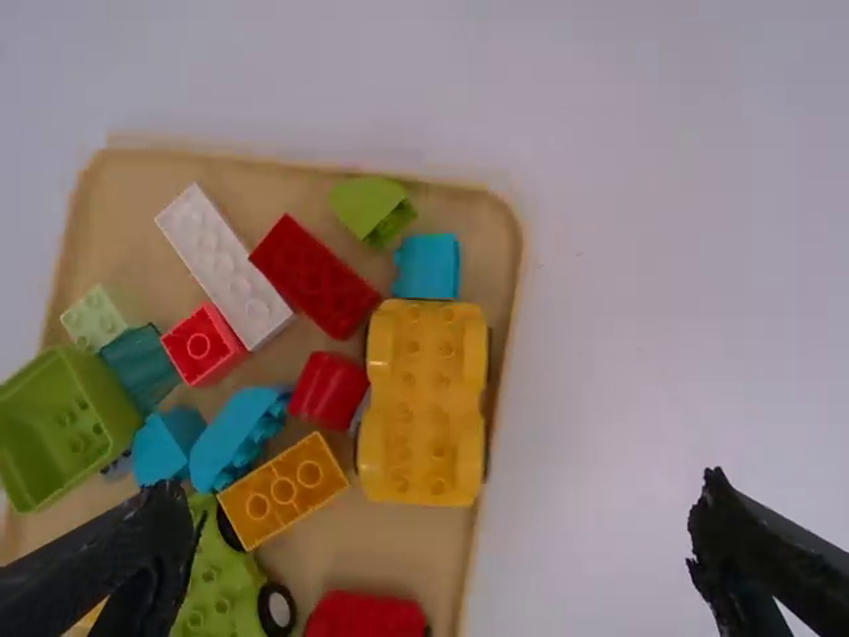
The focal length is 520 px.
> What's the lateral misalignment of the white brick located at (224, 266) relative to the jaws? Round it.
12 centimetres left.
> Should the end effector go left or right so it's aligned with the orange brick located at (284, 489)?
Left.
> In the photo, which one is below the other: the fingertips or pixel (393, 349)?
The fingertips.
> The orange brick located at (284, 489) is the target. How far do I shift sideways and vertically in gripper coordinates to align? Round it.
8 centimetres left, then 12 centimetres down.
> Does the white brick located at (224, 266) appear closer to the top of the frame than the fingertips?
Yes.
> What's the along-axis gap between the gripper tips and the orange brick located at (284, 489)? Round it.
~13 centimetres.
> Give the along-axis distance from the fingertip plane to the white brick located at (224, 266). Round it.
~20 centimetres.
